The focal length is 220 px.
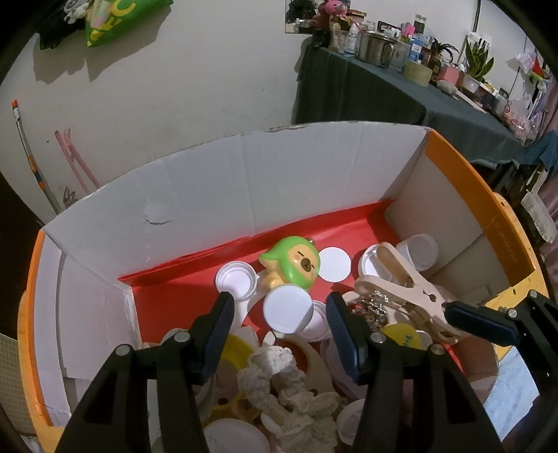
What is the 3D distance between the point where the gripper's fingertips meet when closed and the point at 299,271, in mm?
23

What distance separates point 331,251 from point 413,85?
0.605 m

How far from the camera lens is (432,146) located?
12.0cm

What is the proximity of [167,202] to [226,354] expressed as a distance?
92mm

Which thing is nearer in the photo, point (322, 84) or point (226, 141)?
point (226, 141)

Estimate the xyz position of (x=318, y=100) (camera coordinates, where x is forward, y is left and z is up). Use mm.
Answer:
(721, -159, 577)

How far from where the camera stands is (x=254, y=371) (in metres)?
0.091

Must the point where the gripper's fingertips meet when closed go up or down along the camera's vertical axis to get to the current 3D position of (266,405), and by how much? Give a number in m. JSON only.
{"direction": "down", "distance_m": 0.049}

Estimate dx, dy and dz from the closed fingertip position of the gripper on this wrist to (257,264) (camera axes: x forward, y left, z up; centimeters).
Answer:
(4.4, 1.8, 1.6)

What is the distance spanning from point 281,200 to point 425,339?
14.0cm

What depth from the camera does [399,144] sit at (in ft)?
0.409

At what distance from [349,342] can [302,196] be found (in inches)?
3.90

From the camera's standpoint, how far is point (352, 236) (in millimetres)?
190

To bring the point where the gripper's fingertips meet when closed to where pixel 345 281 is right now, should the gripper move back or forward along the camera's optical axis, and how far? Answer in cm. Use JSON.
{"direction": "forward", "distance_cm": 4.1}

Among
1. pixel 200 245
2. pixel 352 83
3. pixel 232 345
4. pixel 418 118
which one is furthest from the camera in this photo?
pixel 352 83

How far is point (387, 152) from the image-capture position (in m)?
0.129

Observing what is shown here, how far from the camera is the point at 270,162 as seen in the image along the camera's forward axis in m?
0.111

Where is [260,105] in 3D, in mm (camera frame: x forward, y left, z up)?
(863, 90, 646)

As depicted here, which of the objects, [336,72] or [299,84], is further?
[299,84]

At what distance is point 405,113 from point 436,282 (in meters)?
0.427

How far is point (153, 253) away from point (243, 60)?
0.909 meters

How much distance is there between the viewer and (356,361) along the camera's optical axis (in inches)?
2.62

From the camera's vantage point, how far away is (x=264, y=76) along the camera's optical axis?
73.2 cm

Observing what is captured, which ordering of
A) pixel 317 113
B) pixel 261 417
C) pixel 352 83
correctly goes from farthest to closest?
pixel 317 113 → pixel 352 83 → pixel 261 417

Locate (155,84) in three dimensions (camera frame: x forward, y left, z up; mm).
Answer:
(585, 511, 644)

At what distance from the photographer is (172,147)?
2.910 feet

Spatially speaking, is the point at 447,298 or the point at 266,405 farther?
the point at 447,298
